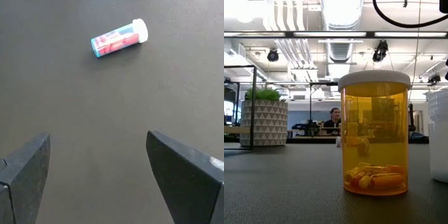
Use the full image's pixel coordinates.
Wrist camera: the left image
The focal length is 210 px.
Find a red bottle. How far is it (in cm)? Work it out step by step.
Location: (118, 37)
Opposite edges: (91, 47), (147, 28)
Size in the image = √((147 − 91)² + (47 − 28)²) = 59 px
Real size ≈ 6.7 cm
Depth = focal length × real size ÷ size in the image = 210 × 6.7 ÷ 59 = 23.8 cm
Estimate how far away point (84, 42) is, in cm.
26.5
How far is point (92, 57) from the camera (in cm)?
25.7
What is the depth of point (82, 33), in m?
0.270
